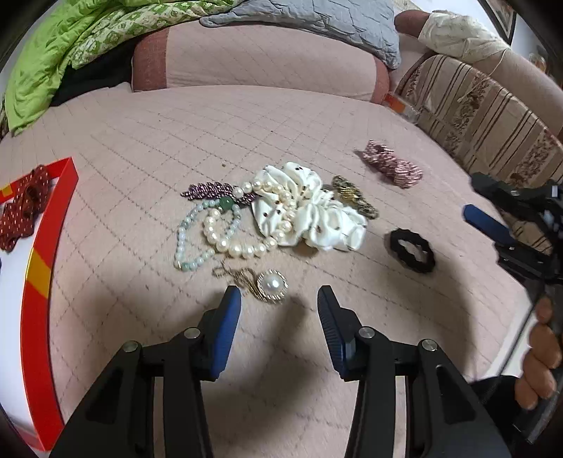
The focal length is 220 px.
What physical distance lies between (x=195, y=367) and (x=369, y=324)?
121 mm

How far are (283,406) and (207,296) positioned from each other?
0.083 metres

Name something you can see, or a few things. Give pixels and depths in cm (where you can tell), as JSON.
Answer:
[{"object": "pearl brooch", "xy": [272, 284], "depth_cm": 14.4}, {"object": "white scrunchie", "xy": [310, 211], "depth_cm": 15.9}, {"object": "checked scrunchie", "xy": [392, 166], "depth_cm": 25.3}, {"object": "red dotted scrunchie", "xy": [23, 211]}, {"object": "red-rimmed tray", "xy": [37, 282]}, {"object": "leopard-print hair tie", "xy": [354, 197]}]

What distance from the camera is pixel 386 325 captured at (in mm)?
137

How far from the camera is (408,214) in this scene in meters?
0.235

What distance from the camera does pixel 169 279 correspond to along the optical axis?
0.426 ft

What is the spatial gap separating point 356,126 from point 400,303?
0.359 m

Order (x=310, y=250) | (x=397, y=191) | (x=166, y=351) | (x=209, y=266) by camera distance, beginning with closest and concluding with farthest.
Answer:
1. (x=166, y=351)
2. (x=209, y=266)
3. (x=310, y=250)
4. (x=397, y=191)

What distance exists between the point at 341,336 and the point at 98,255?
173 mm

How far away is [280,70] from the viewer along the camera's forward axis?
17.66 inches

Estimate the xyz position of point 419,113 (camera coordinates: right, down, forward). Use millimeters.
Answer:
(469, -409, 531)

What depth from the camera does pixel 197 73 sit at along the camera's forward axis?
386 millimetres

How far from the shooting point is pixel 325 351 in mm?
120

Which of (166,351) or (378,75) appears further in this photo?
(378,75)

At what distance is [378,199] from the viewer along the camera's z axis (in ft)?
0.783

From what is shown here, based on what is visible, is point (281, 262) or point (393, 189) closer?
point (281, 262)

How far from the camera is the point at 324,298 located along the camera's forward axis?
0.107 m

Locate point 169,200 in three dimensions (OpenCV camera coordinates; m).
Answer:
(-0.097, -0.031, 0.170)
